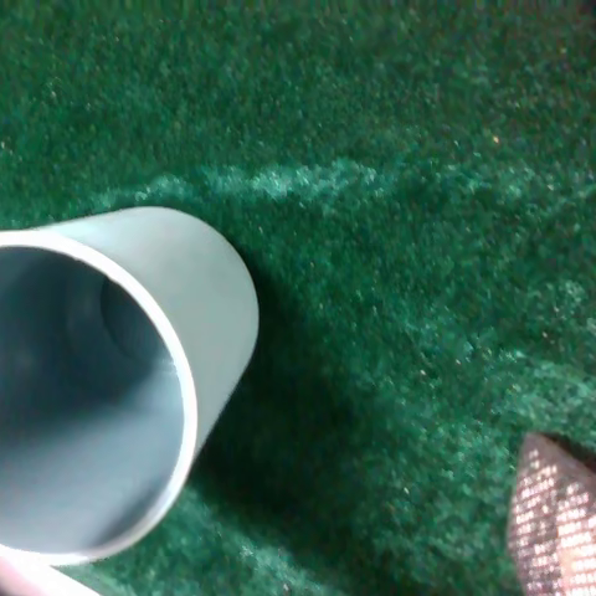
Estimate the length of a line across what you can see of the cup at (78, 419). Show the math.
Actual span ≈ 7.0 cm
Endpoints: (45, 227), (103, 558)
Apparent span = √((103 - 45)² + (558 - 227)²) = 336 px
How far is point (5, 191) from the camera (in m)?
0.263
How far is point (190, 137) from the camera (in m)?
0.243
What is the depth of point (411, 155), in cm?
22.7
